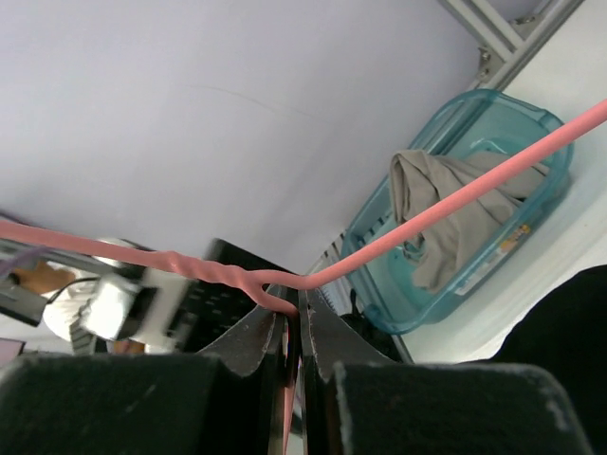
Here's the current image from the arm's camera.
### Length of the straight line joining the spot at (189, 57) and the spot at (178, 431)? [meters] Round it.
~0.62 m

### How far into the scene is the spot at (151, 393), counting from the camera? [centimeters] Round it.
~3 cm

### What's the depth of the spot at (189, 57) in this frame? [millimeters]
~556 mm

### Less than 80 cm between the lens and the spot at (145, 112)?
yes

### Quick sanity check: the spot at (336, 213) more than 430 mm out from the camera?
yes

